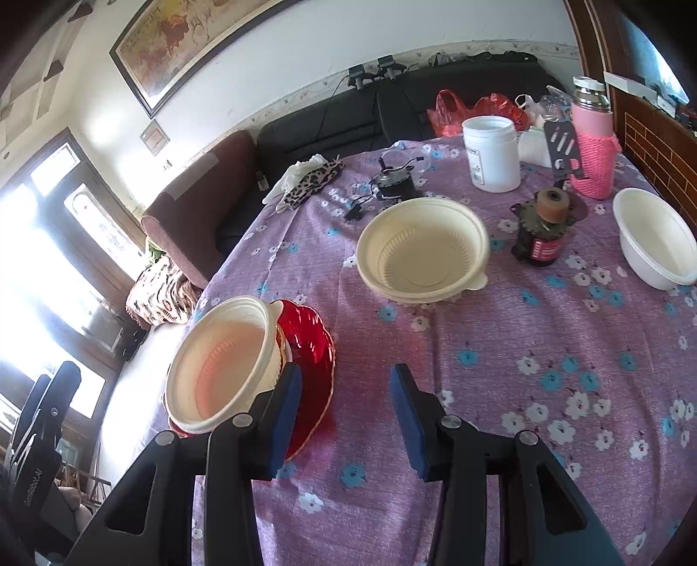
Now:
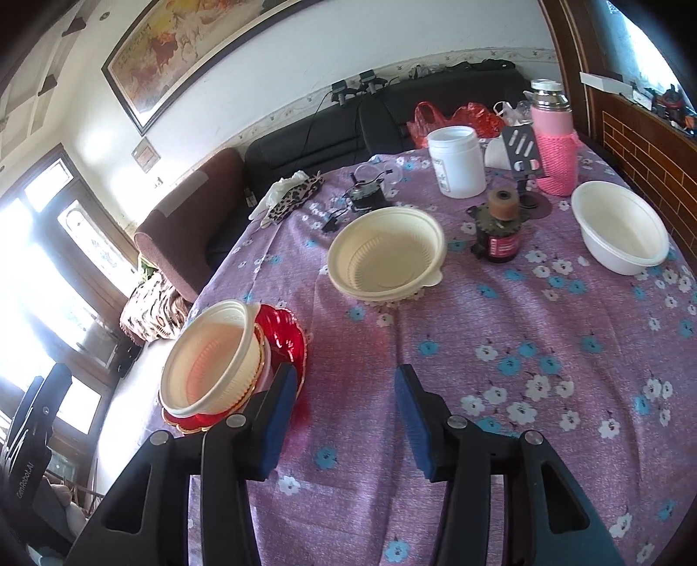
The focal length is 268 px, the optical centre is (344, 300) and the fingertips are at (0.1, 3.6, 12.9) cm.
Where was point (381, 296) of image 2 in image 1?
[419, 298]
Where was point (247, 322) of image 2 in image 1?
[268, 325]
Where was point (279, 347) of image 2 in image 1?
[300, 348]
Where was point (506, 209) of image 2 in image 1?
[556, 211]
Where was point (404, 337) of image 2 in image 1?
[442, 344]
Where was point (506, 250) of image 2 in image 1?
[549, 254]
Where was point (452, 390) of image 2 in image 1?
[493, 406]
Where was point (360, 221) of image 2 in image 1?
[392, 212]
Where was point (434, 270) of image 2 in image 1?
[478, 272]
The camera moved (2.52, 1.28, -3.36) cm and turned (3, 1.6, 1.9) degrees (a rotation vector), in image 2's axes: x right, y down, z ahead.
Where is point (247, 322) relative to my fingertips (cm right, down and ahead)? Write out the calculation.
In image 1: (268, 325)
Lens distortion: small
With the camera's turn undone = (268, 325) rotated by (-3, -1.6, -1.9) degrees = (260, 342)
Parallax in y = 342 - 322 = 20 px
Pixels from centre = 342 - 300 = 42 px
Depth = (focal length · move down - pixels from centre · move ahead) / parallax = (268 · 1.28 - 42 · (-3.36)) / 20 = (343.04 - (-141.12)) / 20 = 484.16 / 20 = 24.2 cm
Right of the camera ≈ -9.2 cm
Down from the camera ≈ 2.0 cm
Offset = (right, down, depth) - fingertips = (-9.2, 2.0, 24.2) - (0.1, 3.6, 12.9) = (-9.3, -1.6, 11.3) cm
Between the fingers? no
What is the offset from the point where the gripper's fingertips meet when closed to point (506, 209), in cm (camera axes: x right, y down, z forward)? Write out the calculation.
In image 1: (556, 211)
Lens distortion: too large to triangulate
Depth by eye ≈ 22.1 cm
Right of the camera ≈ 16.3 cm
Down from the camera ≈ -9.2 cm
Offset = (right, down, depth) - fingertips = (16.3, -9.2, 22.1) - (0.1, 3.6, 12.9) = (16.2, -12.8, 9.2) cm
Between the fingers? no
